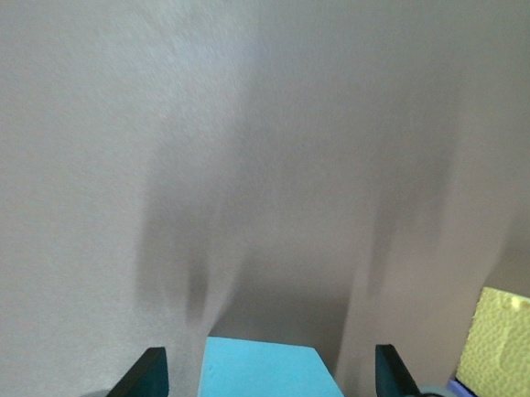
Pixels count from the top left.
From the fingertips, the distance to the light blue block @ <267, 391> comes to 2.6 cm.
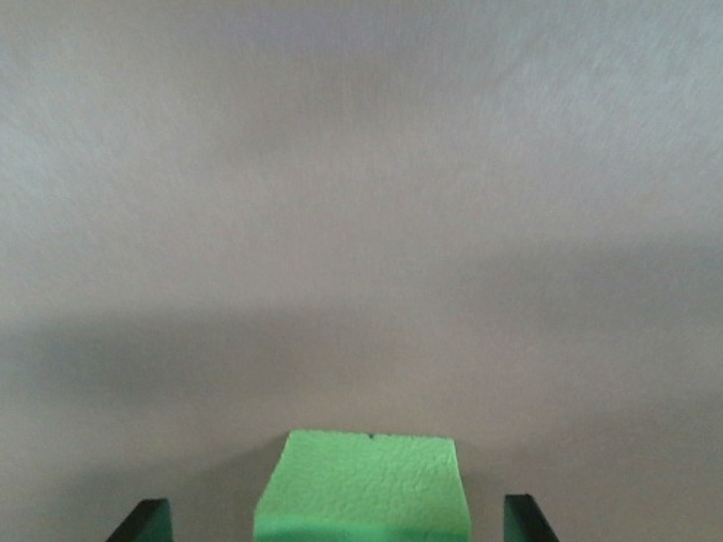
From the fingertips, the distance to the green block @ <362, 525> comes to 1.5 cm.
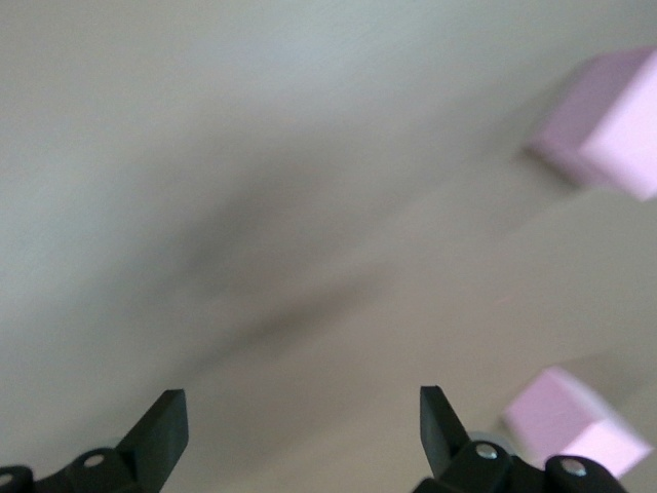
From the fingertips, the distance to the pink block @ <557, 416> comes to 25.6 cm.
